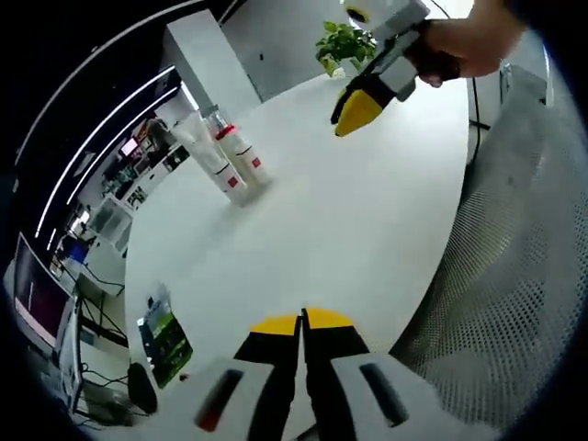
How far off is the table located at x=367, y=211 from whoever took this picture in mm? Number only.

229

For this image, determine the depth of the point at x=356, y=250. Give it in mm. Number only.

203

Which is the more distant of the point at x=184, y=114 and the point at x=442, y=236?

point at x=184, y=114

Say which is nearer to the lens: the point at x=159, y=208 or the point at x=175, y=332.

point at x=175, y=332

